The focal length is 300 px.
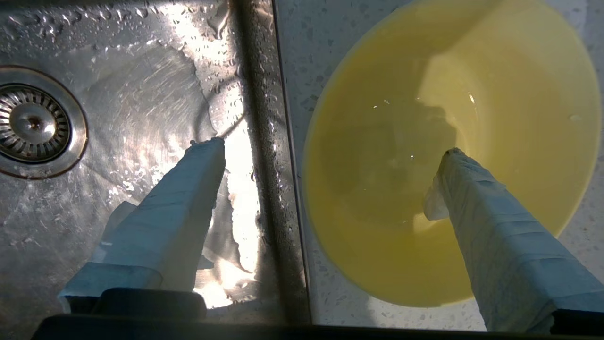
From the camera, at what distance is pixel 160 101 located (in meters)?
0.352

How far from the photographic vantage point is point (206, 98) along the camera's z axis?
360 mm

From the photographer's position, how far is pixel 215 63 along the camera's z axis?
35.2 centimetres

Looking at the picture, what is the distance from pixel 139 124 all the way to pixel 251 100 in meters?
0.132

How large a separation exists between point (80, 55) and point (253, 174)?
0.740ft

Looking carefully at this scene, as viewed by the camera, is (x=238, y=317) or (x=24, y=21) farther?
(x=238, y=317)

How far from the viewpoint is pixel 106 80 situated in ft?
1.109

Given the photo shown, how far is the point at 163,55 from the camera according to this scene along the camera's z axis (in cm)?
34.2

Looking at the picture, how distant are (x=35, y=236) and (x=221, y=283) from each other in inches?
8.91

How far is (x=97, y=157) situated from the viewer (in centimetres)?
35.6

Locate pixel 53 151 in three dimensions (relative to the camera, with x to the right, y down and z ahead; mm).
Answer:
(-285, -21, 347)

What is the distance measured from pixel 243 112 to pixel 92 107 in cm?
16.7

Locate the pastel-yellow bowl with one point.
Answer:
(391, 118)

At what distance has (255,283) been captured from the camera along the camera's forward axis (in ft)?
1.327

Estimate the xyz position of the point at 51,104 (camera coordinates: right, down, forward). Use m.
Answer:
(-0.278, -0.073, 0.336)

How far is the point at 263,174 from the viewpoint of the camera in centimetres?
38.6
